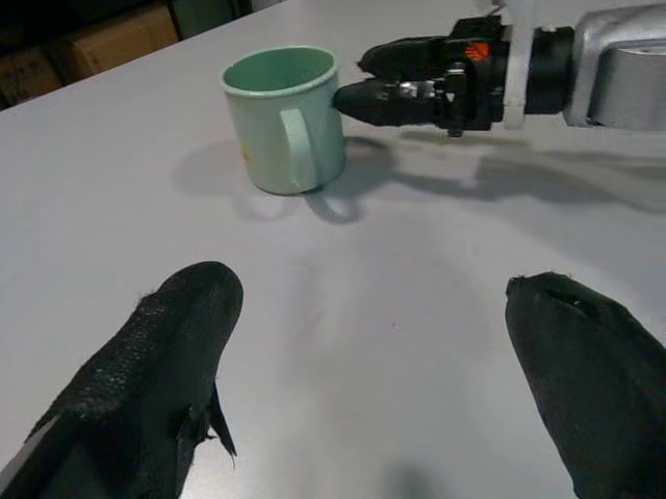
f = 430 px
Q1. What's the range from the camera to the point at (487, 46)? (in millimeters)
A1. around 246 mm

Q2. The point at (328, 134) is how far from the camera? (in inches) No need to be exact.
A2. around 12 in

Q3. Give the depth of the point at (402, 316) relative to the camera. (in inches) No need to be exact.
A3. around 9 in

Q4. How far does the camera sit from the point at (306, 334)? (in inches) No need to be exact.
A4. around 9 in

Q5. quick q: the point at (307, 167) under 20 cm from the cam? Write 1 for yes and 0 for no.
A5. 0

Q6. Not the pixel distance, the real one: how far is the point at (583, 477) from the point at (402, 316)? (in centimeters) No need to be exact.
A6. around 15 cm

